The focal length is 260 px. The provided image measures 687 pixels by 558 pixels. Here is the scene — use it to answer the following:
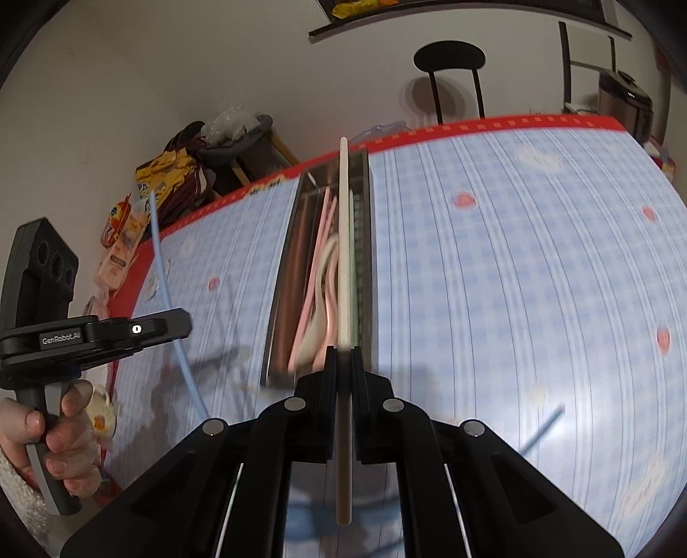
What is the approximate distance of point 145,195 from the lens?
74.5 centimetres

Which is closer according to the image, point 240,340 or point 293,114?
point 240,340

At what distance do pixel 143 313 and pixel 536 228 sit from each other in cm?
66.7

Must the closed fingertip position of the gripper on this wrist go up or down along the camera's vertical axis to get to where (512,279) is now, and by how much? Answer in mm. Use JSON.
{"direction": "up", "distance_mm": 42}

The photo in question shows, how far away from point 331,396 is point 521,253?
219 millimetres

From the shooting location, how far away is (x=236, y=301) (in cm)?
32.6

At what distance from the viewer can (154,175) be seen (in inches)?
30.04

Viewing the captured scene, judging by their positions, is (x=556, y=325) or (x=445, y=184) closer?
(x=556, y=325)

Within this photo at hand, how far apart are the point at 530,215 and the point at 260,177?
4.373 feet

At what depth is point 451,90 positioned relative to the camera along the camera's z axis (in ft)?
2.664

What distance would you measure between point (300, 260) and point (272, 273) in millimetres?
54

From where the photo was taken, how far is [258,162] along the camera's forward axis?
119.5cm

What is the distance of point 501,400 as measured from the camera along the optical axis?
15.8 cm

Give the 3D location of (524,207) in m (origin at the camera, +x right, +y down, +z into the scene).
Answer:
(0.194, -0.083, 0.222)

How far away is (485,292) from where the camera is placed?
20.4 cm

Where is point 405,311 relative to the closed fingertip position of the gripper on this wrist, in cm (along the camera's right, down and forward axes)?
(5.5, -1.4, 9.9)

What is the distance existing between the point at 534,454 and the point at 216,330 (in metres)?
0.368

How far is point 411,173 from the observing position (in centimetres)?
31.0

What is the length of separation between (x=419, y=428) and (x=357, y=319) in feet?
0.460

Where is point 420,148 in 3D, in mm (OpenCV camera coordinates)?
(112, -196, 330)

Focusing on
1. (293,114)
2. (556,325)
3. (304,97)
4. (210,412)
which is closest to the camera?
(556,325)

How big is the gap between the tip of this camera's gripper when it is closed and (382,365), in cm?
9.5

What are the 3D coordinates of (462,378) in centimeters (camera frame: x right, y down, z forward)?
(9.3, 7.2, 18.1)

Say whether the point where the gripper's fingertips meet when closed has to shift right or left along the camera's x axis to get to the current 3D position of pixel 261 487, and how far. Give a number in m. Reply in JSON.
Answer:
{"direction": "left", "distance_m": 0.019}

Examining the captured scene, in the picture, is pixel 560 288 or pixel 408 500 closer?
pixel 408 500

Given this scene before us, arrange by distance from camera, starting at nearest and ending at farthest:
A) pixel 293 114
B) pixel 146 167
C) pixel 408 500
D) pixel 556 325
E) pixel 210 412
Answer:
pixel 408 500 < pixel 556 325 < pixel 210 412 < pixel 146 167 < pixel 293 114

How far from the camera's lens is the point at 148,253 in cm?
58.4
